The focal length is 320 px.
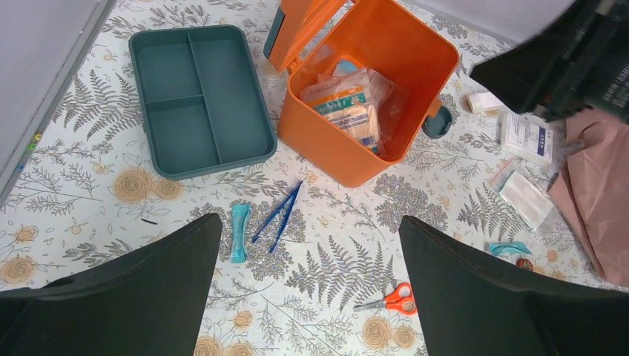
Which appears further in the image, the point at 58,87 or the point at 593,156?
the point at 593,156

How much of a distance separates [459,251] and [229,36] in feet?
1.578

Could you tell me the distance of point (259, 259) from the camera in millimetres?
407

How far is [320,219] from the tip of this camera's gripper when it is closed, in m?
0.296

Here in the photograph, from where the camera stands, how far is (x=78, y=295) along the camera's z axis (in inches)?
2.37

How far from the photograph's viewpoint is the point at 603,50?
0.225m

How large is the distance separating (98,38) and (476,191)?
2.012 feet

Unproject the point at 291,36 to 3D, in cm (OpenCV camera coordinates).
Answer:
(-2.2, -12.6, 27.6)

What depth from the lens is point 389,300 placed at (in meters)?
0.433

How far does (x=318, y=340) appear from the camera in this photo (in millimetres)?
397

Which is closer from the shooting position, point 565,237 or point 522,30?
point 565,237

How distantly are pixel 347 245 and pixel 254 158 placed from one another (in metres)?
0.173

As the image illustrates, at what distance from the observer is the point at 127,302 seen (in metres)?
0.075

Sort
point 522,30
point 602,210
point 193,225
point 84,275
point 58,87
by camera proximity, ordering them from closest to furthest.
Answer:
point 84,275 < point 193,225 < point 58,87 < point 602,210 < point 522,30

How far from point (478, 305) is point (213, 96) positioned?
17.54 inches

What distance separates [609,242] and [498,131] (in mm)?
242

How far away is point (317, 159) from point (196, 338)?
336 mm

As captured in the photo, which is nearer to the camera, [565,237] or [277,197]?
[277,197]

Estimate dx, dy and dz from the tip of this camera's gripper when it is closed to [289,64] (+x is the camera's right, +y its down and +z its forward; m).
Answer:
(-0.027, -0.147, 0.200)

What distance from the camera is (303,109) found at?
1.148 ft

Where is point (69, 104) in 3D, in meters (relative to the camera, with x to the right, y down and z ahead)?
(-0.316, -0.098, 0.404)

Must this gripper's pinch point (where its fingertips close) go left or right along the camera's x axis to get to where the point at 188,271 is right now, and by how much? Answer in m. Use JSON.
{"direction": "left", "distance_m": 0.043}

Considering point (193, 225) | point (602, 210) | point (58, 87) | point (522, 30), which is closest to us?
point (193, 225)

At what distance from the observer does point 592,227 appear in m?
0.520

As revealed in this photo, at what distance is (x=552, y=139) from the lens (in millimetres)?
568

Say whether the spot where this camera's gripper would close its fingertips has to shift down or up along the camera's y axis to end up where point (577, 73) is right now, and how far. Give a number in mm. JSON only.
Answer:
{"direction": "up", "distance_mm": 100}

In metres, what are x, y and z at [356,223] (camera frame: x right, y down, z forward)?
(0.057, 0.060, 0.455)
